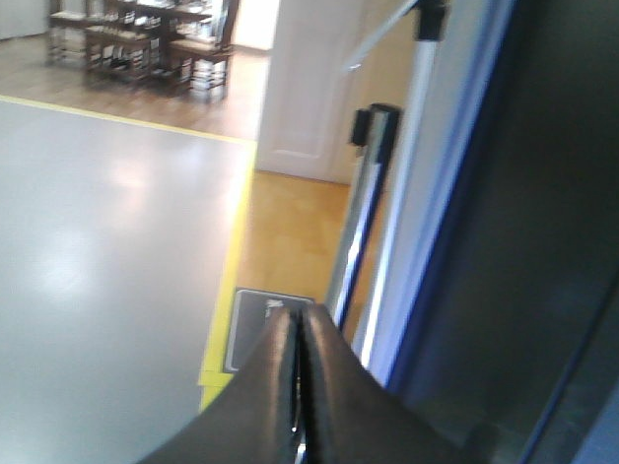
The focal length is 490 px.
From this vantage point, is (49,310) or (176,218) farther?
(176,218)

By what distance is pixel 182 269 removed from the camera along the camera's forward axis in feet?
6.090

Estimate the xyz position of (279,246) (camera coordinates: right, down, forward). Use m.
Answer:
(-0.132, 0.065, 2.135)

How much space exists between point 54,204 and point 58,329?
0.890 m

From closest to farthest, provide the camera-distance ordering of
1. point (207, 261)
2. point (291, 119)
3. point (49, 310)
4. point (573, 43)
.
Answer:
point (573, 43), point (49, 310), point (207, 261), point (291, 119)

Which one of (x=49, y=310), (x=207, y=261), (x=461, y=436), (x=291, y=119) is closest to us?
(x=461, y=436)

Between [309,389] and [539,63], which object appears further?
[539,63]

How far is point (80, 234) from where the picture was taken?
6.371 ft

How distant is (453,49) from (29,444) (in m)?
1.220

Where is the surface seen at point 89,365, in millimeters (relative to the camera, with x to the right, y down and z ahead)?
(-599, 364, 1336)

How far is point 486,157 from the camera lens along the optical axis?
849 mm

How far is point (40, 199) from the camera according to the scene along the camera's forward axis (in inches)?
85.19

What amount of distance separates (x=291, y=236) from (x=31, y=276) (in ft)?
3.437

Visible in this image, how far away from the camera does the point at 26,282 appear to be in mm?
1620

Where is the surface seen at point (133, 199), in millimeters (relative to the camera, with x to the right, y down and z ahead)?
(-860, -159, 2359)

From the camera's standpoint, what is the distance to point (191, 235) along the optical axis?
2105mm

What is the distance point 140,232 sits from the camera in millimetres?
2066

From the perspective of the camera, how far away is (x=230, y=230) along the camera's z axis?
2.210 meters

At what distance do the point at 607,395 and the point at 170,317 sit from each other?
125.3cm

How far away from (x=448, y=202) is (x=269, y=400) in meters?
0.990

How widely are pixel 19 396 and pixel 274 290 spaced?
86.9 cm

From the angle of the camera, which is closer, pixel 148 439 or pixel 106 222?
pixel 148 439

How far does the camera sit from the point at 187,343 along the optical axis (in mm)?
1474
